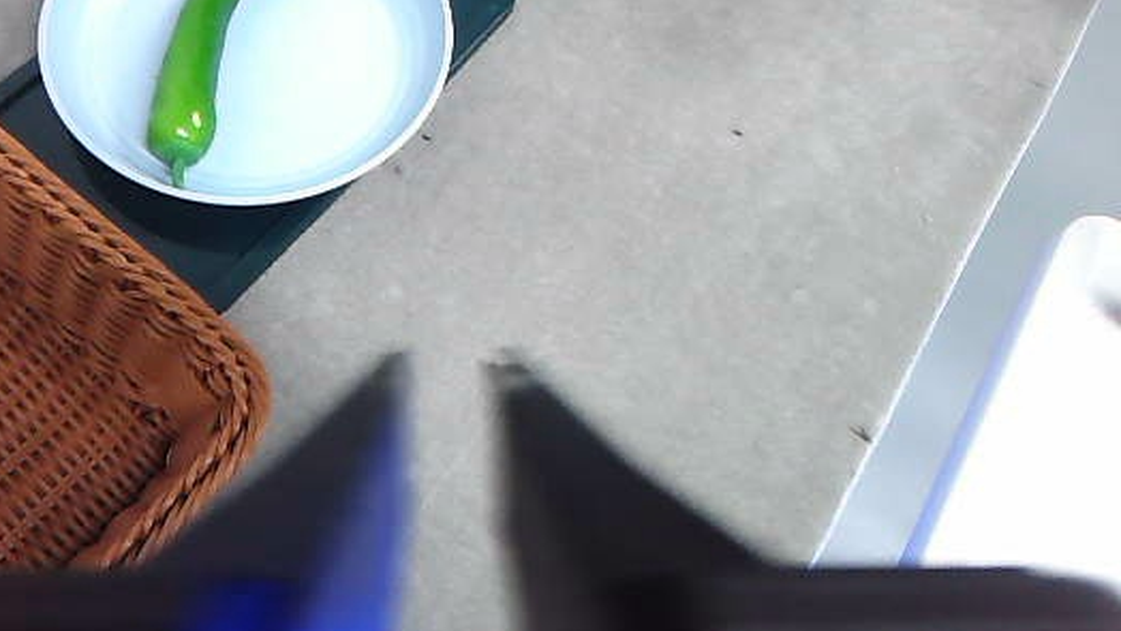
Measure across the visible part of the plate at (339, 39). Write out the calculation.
True size ≈ 20.2 cm
Edges: (39, 39), (452, 39)
Size in the image = 452 - 39 = 413 px
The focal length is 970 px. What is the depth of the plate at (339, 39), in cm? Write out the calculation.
Distance = focal length × true size / size in the image = 970 × 20.2 / 413 = 47.4 cm
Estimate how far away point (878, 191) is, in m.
0.510
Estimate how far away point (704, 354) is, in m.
0.457
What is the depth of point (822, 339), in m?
0.467
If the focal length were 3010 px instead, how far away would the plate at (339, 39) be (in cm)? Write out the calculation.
Distance = focal length × true size / size in the image = 3010 × 20.2 / 413 = 147.2 cm
